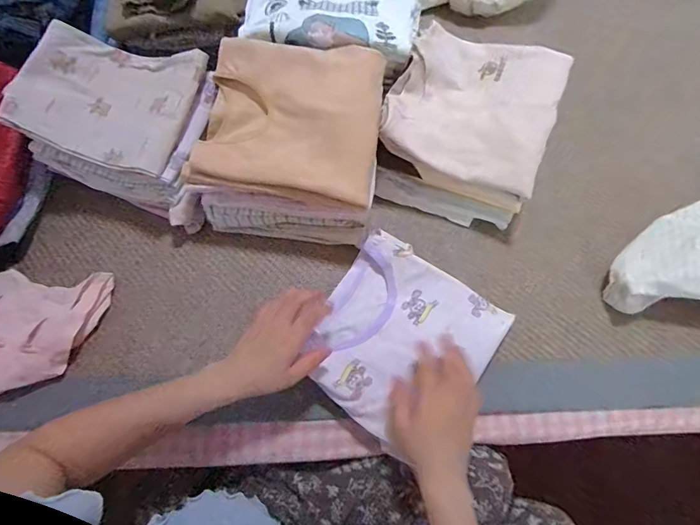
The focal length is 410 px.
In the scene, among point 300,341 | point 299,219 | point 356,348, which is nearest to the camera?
point 300,341

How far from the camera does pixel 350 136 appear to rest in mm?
549

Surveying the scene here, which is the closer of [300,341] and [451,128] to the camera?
[300,341]

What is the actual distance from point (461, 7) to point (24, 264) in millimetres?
846

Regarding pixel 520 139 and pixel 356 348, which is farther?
pixel 520 139

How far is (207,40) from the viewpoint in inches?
26.99

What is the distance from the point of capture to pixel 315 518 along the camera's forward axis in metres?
0.490

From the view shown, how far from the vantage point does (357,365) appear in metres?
0.498

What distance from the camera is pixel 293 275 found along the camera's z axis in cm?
56.7

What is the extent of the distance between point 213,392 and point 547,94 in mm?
580

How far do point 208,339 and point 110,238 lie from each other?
8.84 inches

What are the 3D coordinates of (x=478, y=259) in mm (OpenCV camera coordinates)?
(182, -4, 594)

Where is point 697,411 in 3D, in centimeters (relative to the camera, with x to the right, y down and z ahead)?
(42.9, 18.4, 52.8)

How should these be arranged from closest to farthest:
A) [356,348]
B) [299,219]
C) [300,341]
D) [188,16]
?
[300,341] < [356,348] < [299,219] < [188,16]

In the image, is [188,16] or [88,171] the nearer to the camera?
[88,171]

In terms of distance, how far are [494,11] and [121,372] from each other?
2.851ft

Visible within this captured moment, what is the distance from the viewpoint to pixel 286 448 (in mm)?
509

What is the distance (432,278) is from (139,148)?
17.23 inches

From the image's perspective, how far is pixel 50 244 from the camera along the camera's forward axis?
0.579 m

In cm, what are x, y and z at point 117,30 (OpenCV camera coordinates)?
(-40.0, -39.9, 68.9)

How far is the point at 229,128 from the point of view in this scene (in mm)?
543

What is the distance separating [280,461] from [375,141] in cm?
43.1

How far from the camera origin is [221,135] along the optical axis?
0.538 m
